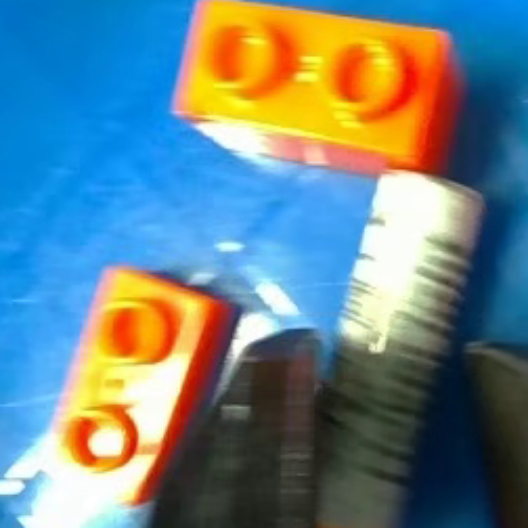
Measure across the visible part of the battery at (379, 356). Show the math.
Actual size ≈ 1.4 cm
Opposite edges: (335, 345), (437, 371)
Size in the image = √((437 - 335)² + (371 - 345)²) = 105 px
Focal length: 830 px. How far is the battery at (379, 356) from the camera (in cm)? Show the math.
Depth = focal length · actual size / size in the image = 830 · 1.4 / 105 = 11.1 cm
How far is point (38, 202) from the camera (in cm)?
12.2
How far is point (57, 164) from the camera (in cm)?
12.2
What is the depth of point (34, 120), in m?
0.123
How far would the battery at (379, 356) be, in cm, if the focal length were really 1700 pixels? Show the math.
Depth = focal length · actual size / size in the image = 1700 · 1.4 / 105 = 22.7 cm
